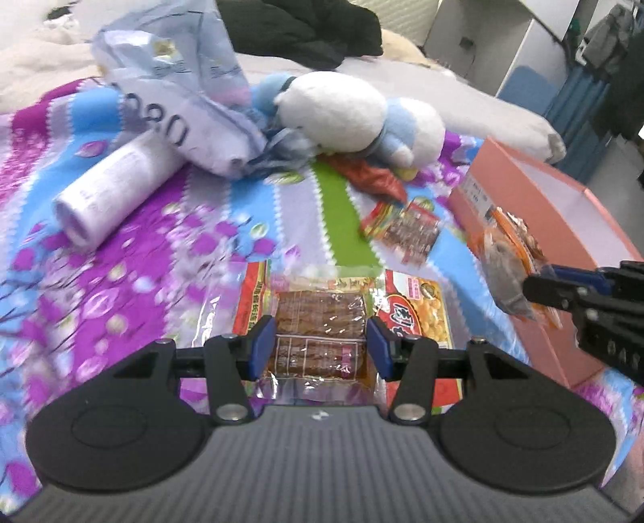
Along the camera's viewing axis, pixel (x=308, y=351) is 14 centimetres out.
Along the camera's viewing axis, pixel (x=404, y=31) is 149 centimetres out.
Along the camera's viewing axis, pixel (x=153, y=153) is 24 centimetres out.
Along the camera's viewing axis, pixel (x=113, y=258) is 20 centimetres out.
